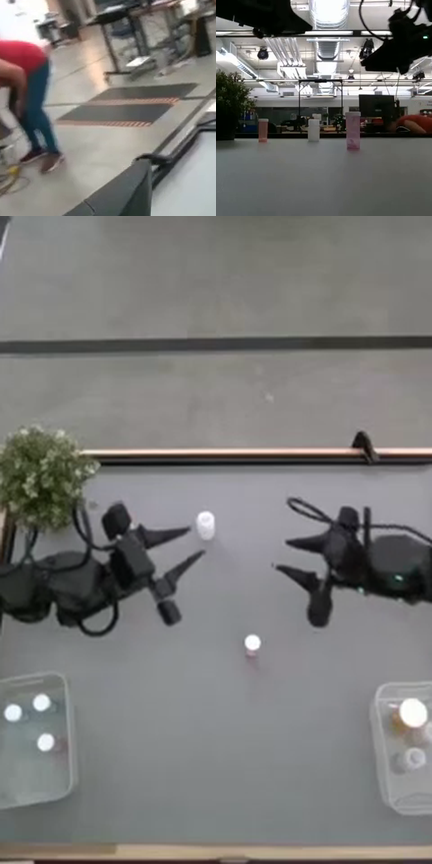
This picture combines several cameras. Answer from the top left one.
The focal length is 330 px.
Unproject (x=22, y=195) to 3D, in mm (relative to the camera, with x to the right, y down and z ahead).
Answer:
(-609, 644, 2582)

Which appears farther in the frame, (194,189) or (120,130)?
(120,130)

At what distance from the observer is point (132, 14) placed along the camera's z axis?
449.4 cm

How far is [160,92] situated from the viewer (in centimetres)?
366.4

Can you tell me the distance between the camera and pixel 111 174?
7.884 ft

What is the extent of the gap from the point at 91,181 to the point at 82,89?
252.7cm

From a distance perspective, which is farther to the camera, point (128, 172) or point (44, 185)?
point (44, 185)

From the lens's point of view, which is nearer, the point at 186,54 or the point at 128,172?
the point at 128,172

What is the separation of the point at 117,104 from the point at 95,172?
4.404 feet

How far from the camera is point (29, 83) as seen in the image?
8.982ft

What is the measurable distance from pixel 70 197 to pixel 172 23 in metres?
3.098

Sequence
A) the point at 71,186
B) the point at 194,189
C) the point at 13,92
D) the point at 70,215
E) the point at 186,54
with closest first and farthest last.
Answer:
the point at 70,215
the point at 194,189
the point at 71,186
the point at 13,92
the point at 186,54

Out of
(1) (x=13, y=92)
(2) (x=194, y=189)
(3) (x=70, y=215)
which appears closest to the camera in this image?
(3) (x=70, y=215)

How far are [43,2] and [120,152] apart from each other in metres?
3.844

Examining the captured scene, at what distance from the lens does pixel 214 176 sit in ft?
1.755

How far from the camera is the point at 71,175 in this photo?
2604mm

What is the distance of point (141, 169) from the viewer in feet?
0.316

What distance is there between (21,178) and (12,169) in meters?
0.181

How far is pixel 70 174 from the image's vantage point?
8.624 feet

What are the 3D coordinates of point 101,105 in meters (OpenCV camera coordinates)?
(-0.059, -0.028, 3.894)

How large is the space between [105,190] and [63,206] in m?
2.273

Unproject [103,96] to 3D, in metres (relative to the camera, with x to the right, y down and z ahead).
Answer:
(-0.038, -0.144, 4.197)

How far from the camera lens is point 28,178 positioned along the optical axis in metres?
2.809
